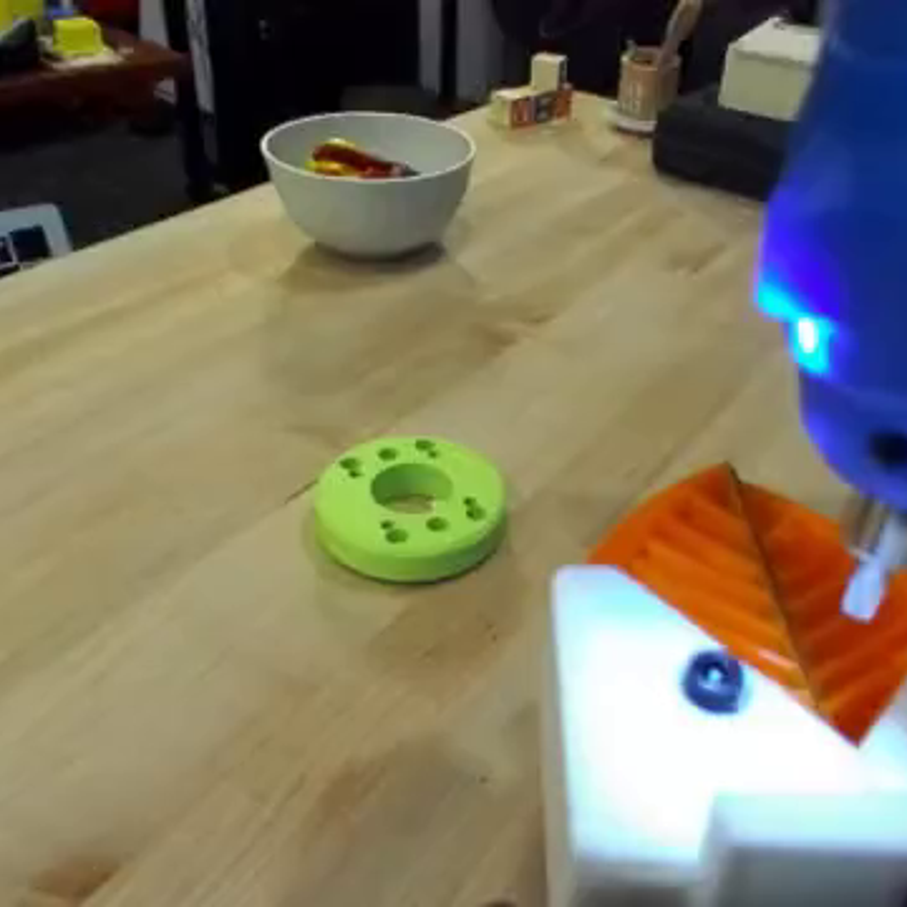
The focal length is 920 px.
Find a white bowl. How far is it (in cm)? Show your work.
Pixel: (374, 217)
Endpoints: (273, 183), (467, 183)
Size in pixels = 467 − 273 = 194 px
Real size ≈ 13.2 cm
Depth = focal length × real size / size in pixels = 920 × 13.2 / 194 = 62.6 cm
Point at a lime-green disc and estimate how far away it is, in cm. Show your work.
Pixel: (406, 492)
Endpoints: (316, 508), (505, 508)
Size in pixels = 505 − 316 = 189 px
Real size ≈ 8.5 cm
Depth = focal length × real size / size in pixels = 920 × 8.5 / 189 = 41.4 cm
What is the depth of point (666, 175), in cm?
85.7
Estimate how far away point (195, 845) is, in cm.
30.2
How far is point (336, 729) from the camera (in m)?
0.34
